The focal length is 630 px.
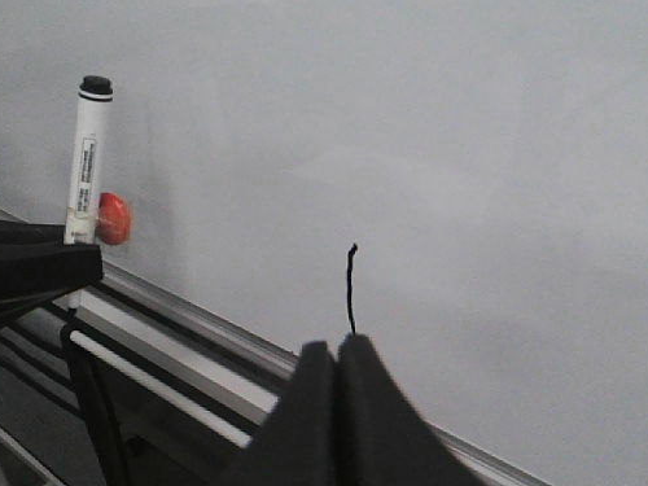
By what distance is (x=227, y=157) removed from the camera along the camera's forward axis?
319mm

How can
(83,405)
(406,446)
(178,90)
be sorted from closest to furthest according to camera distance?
(406,446), (178,90), (83,405)

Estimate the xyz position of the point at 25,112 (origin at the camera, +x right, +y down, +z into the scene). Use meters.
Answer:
(-0.199, -0.087, 0.427)

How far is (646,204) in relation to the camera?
7.96 inches

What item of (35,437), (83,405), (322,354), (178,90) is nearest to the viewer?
(322,354)

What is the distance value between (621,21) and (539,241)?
8.2cm

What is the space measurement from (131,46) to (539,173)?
0.22 meters

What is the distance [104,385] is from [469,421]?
0.42m

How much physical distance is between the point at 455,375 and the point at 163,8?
0.711ft

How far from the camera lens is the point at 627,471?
25.6cm

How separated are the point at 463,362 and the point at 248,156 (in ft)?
0.46

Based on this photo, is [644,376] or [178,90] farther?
[178,90]

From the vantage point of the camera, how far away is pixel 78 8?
0.34 meters

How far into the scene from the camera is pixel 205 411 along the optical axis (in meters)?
0.47

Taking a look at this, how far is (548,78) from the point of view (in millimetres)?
202

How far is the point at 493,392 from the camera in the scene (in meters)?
0.28

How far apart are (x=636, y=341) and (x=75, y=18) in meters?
0.31

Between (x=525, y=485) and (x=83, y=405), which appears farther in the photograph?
(x=83, y=405)

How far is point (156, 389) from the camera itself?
49.9 cm

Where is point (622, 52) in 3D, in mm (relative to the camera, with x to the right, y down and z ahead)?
(89, -57, 185)

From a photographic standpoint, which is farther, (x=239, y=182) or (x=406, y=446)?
(x=239, y=182)

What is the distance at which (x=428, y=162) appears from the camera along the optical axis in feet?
0.81

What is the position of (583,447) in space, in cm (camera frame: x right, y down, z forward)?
(10.7, 8.4, 26.4)
